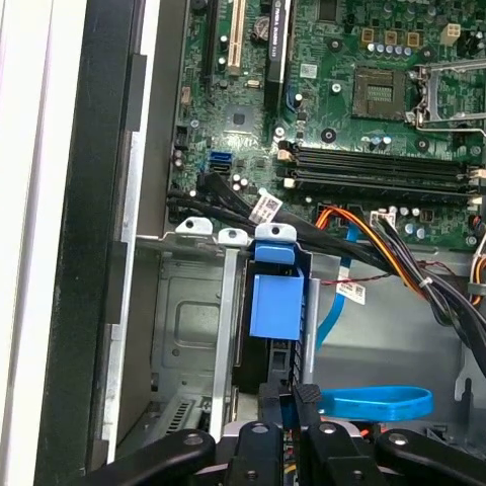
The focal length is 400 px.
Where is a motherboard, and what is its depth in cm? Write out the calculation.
Location: (309, 105)
Edge pixels: (177, 107), (483, 125)
Span in the image = sqrt((483 - 177)^2 + (125 - 107)^2) = 307 px
Real span ≈ 23.9 cm
Depth = focal length * real span / span in the image = 400 * 23.9 / 307 = 31.1 cm
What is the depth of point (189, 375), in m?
0.32
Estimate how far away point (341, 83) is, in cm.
31.9
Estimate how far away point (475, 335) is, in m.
0.23
